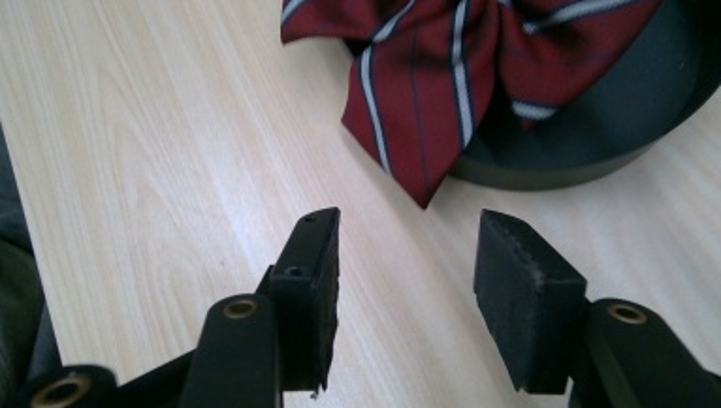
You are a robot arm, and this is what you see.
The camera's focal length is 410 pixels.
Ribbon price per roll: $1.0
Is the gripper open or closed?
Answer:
The gripper is open.
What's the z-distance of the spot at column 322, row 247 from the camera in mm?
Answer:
The spot at column 322, row 247 lies at roughly 82 mm from the camera.
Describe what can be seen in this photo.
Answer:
Two black gripper jaws reach in over a light wood-grain tabletop. Beyond them, a dark red striped piece of fabric, like a bow or tie, hangs over the rim of a dark round pan or tray. Something dark is partly visible past the table's edge on the left.
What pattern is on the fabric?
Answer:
Light and dark stripes
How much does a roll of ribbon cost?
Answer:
$1.0
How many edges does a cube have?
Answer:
12 edges
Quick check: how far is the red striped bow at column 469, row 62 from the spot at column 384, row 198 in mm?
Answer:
Going straight from the red striped bow at column 469, row 62 to the spot at column 384, row 198 covers 69 mm.
